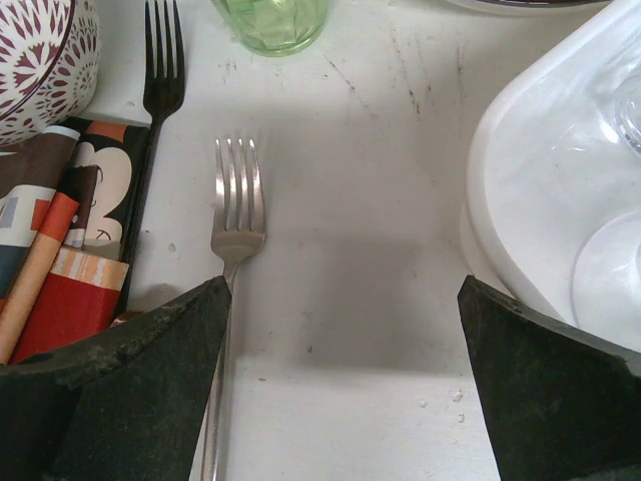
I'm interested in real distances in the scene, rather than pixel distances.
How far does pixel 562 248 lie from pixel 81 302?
21.2cm

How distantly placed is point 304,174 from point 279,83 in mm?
56

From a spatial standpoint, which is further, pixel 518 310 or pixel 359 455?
pixel 359 455

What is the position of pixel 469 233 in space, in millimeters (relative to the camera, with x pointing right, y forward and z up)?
(68, 180, 4)

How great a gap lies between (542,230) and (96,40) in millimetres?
224

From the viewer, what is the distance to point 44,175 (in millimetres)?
176

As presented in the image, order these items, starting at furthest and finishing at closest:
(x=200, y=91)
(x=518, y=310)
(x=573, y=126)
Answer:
(x=200, y=91) > (x=573, y=126) > (x=518, y=310)

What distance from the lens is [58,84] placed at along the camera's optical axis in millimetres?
167

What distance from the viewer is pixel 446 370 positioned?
16.7 centimetres

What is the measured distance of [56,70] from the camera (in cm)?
16.2

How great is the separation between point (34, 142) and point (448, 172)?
0.638ft

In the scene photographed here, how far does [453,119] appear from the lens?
0.195m

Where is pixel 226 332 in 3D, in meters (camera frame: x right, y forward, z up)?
(-0.043, 0.180, -0.041)

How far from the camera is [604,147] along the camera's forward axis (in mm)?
180

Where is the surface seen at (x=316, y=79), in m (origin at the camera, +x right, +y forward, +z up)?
(-0.002, 0.209, 0.087)

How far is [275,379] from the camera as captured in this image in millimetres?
174

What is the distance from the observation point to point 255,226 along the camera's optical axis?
190 mm

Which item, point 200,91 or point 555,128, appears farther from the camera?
point 200,91

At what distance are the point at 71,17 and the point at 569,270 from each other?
23.8 cm

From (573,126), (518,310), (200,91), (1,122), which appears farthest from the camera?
(200,91)

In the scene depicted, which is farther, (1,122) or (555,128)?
(555,128)

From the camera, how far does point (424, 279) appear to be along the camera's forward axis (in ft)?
0.581

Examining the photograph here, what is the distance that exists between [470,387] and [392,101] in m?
0.141
